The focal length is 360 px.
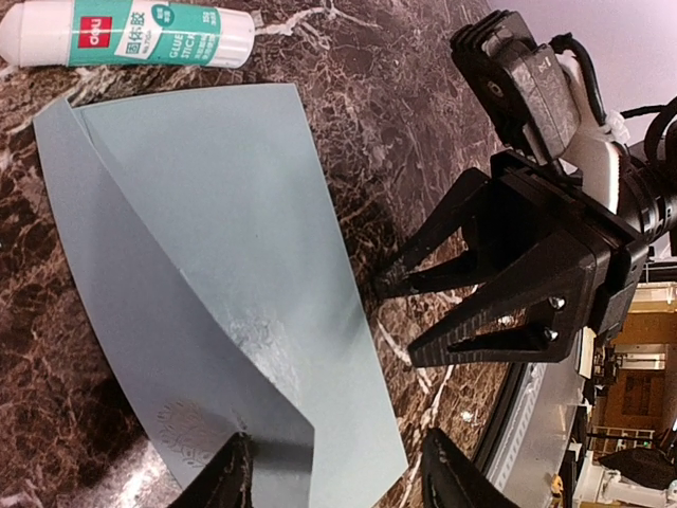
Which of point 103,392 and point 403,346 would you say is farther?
point 403,346

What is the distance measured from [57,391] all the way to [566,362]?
66.7 cm

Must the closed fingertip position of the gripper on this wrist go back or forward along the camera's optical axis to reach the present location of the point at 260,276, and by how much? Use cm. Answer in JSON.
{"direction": "forward", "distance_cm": 4.5}

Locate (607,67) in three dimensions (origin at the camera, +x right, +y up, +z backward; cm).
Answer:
(44.6, 30.1, -40.8)

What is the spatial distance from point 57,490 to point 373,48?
26.5 cm

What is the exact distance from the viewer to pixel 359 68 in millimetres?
188

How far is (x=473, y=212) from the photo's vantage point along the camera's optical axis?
16.8 centimetres

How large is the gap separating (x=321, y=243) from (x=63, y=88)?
4.70 inches

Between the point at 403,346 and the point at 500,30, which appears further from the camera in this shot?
the point at 403,346

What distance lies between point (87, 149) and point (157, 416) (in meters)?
0.09

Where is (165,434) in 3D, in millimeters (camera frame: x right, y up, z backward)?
(-54, -59, -102)

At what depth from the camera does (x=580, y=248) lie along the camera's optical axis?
113 millimetres

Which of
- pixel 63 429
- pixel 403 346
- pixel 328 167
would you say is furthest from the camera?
pixel 403 346

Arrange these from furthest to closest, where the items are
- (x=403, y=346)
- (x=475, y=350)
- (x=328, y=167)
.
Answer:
(x=403, y=346)
(x=328, y=167)
(x=475, y=350)

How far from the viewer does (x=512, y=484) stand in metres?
0.33

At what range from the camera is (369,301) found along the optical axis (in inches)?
7.12

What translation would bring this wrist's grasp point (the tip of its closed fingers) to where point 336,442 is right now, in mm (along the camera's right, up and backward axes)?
(1, -35, -65)

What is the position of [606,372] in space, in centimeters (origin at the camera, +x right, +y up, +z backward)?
(291.5, -122.7, -291.5)

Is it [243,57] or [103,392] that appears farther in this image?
[243,57]

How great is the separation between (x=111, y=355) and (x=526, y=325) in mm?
171

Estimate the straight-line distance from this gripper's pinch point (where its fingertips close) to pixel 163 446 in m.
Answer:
0.06

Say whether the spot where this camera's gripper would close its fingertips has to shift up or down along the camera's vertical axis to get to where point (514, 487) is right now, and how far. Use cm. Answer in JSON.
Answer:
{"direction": "down", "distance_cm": 22.7}

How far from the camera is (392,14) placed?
0.22 meters

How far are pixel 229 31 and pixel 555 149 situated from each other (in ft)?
0.41

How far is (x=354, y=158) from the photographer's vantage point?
0.18 metres

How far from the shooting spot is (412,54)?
0.754 ft

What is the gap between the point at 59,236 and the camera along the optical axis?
0.292 feet
